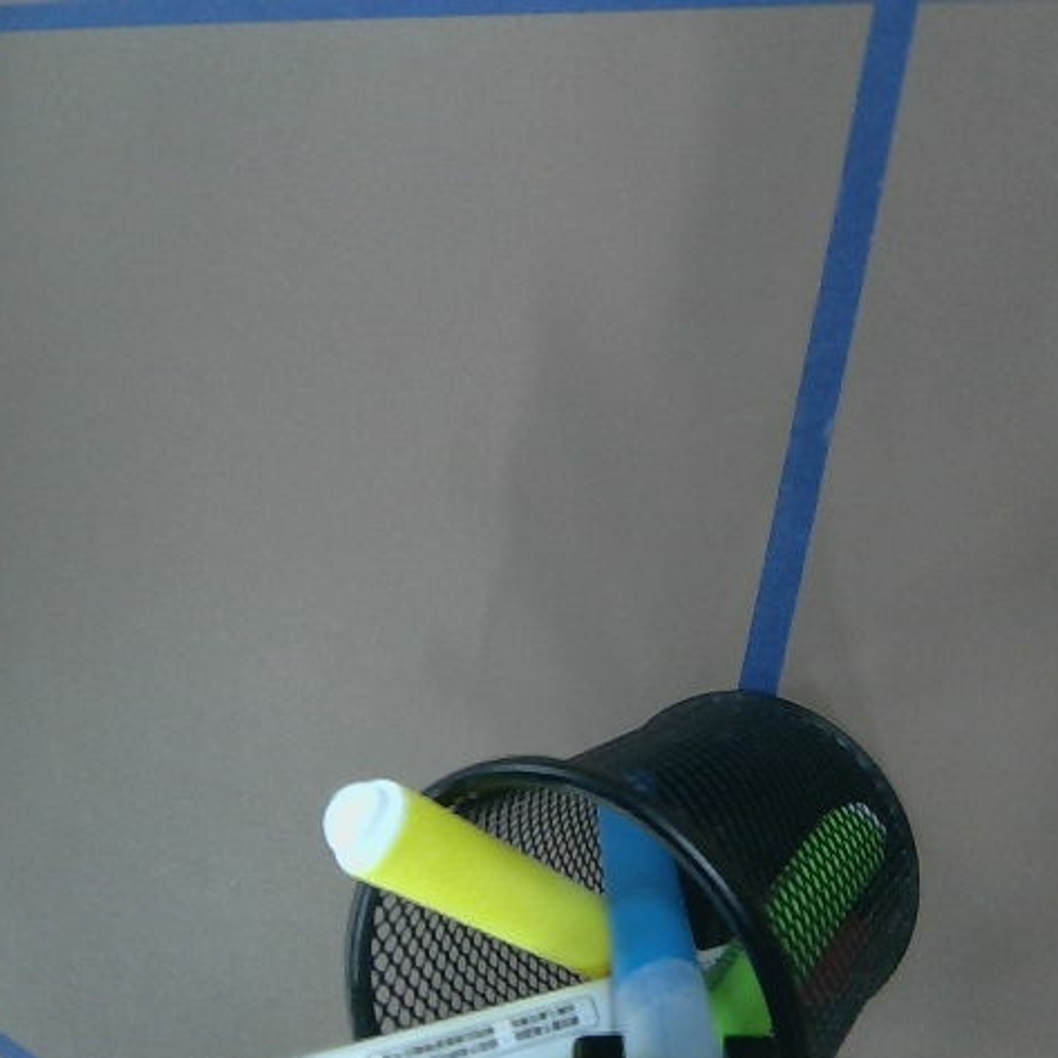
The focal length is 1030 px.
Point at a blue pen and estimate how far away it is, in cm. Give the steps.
Pixel: (660, 994)
Edge pixels: (613, 952), (689, 933)
Apparent size = √((689 - 613)² + (952 - 933)²) = 78 px
Real size ≈ 1.3 cm
Distance = focal length · real size / apparent size = 1030 · 1.3 / 78 = 17.2 cm
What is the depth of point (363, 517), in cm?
31.1
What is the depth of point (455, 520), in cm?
29.5
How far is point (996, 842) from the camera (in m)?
0.23
